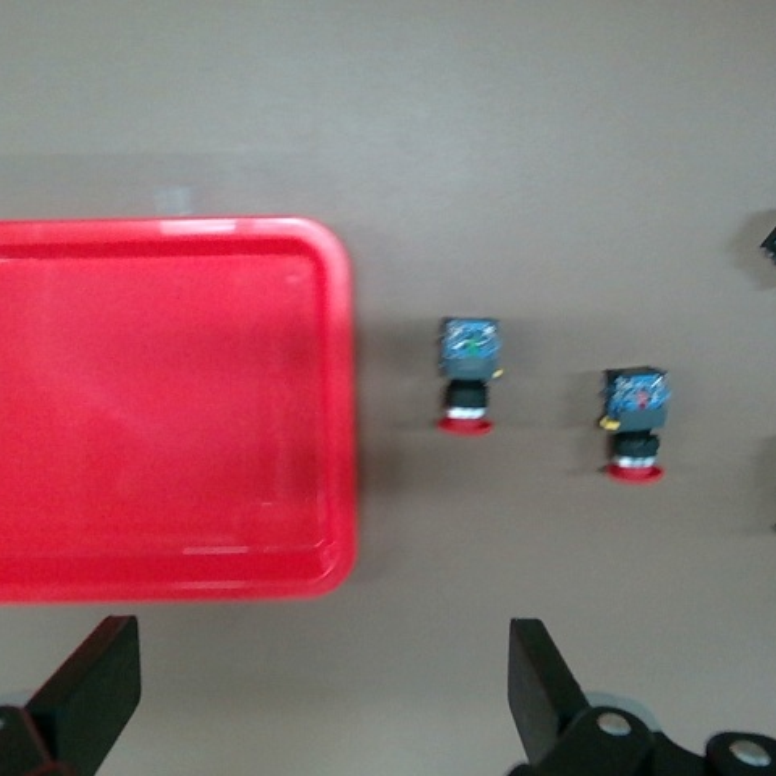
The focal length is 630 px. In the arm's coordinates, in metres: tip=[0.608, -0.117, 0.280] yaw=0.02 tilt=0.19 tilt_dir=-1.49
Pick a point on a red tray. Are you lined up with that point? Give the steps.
Red tray: pixel (104, 408)
Spot straight below the gripper: (345, 385)
Error right in the picture ≈ -0.168 m
Error up in the picture ≈ -0.019 m
Picture right, in the arm's axes = (cos(yaw), sin(yaw)) = (cos(0.02), sin(0.02)) = (1.000, 0.020)
Picture up, in the arm's axes = (-sin(yaw), cos(yaw)) = (-0.020, 1.000)
Move = error right * picture right + error up * picture up = -0.168 * (1.000, 0.020) + (-0.019) * (-0.020, 1.000) = (-0.168, -0.022) m
Goal = tip + move = (0.608, -0.117) + (-0.168, -0.022) = (0.440, -0.139) m
Length of the move = sqrt((-0.168)^2 + (-0.022)^2) = 0.169 m
Lined up (within 0.02 m)? 0.169 >= 0.02, so no
